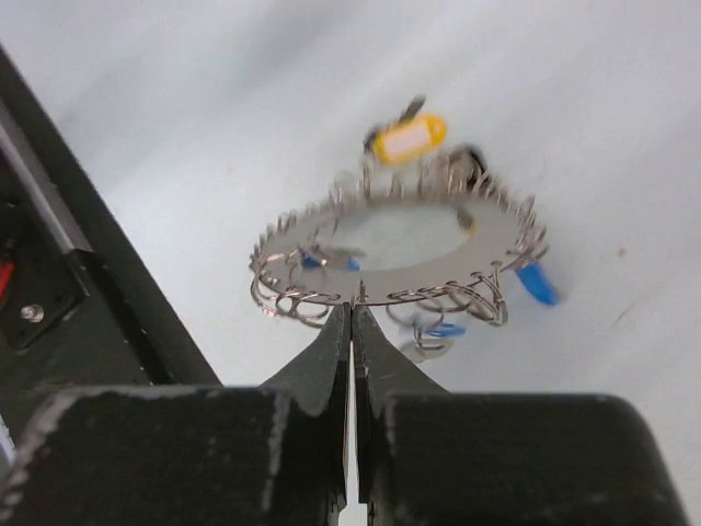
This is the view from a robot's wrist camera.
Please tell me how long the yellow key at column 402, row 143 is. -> 50 millimeters
